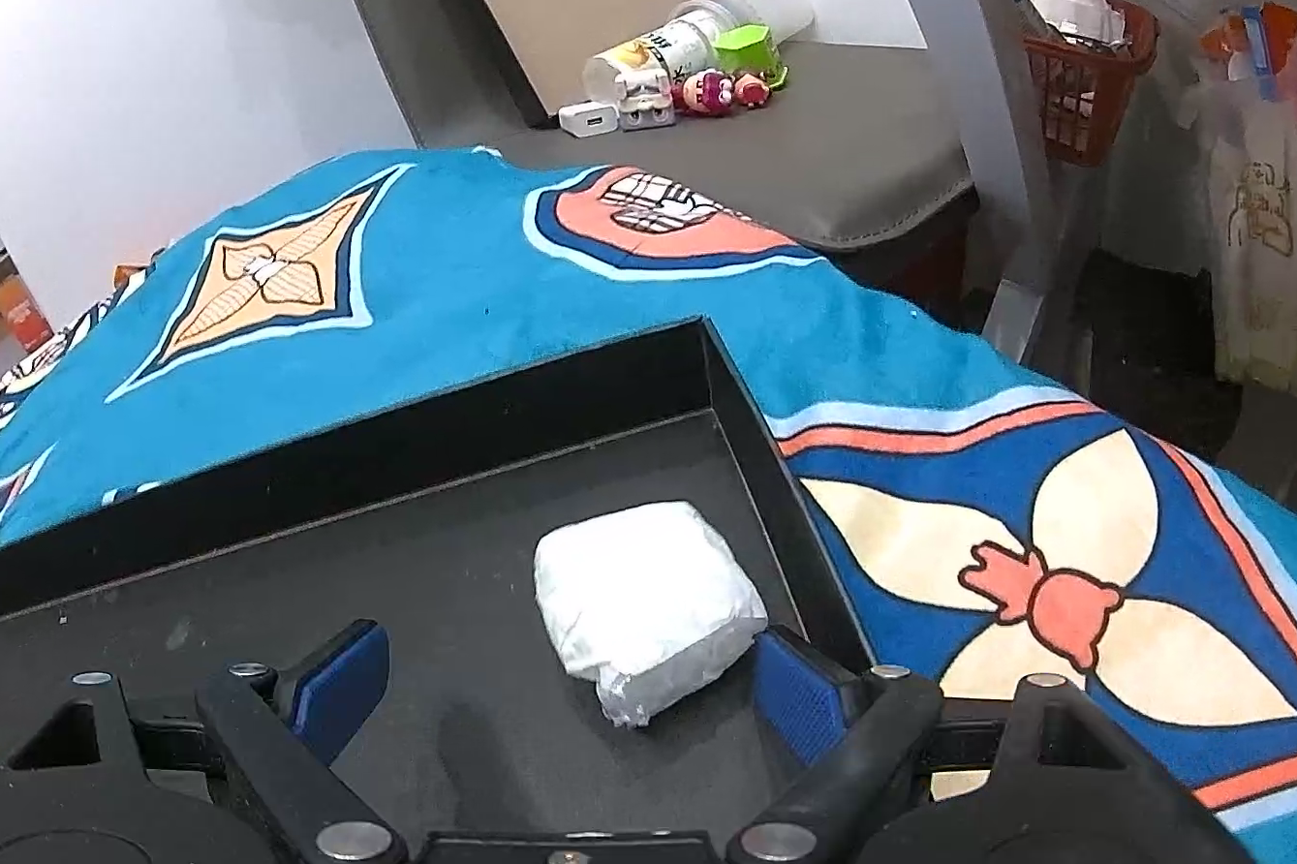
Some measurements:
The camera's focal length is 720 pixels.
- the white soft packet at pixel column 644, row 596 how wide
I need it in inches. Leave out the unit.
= 1.6
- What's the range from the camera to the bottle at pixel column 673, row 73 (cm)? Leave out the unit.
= 51.3
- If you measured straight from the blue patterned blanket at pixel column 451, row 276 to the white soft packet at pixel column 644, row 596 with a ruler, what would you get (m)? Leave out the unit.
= 0.216
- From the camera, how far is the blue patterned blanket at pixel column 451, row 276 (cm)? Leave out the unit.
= 31.2
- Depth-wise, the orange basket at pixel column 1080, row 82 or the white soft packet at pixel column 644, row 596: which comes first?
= white soft packet
